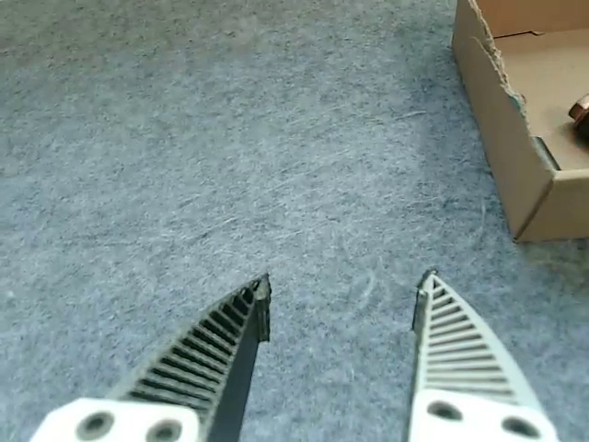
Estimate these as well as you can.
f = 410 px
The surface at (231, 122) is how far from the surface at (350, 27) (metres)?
0.111 m
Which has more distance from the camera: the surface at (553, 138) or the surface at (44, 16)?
the surface at (44, 16)
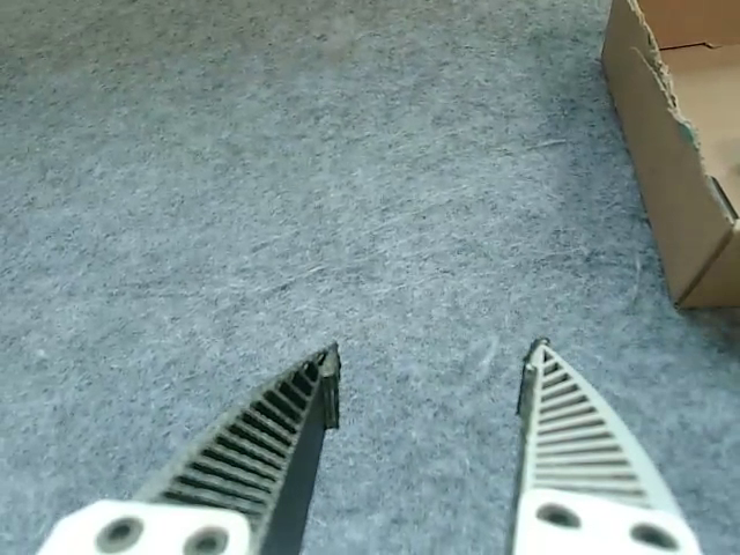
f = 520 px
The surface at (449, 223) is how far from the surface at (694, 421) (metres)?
0.116 m
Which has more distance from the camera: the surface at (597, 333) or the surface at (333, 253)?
the surface at (333, 253)
